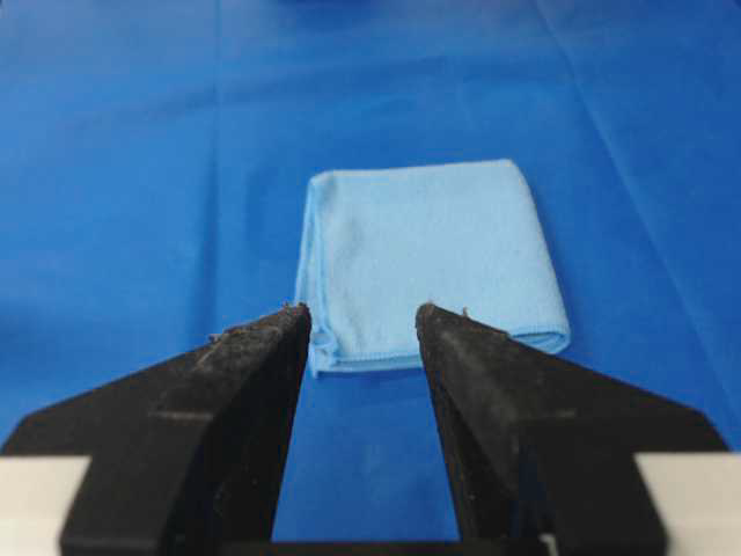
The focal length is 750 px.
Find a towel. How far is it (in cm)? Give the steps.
Pixel: (432, 262)
Opposite edges: (297, 275), (550, 257)
Apparent size = √((550 − 297)² + (275 − 257)²) = 254 px
Physical size ≈ 15.1 cm
Depth = focal length × physical size / apparent size = 750 × 15.1 / 254 = 44.6 cm
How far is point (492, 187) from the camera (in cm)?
48.3
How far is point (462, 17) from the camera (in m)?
0.658
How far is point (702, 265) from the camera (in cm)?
45.3
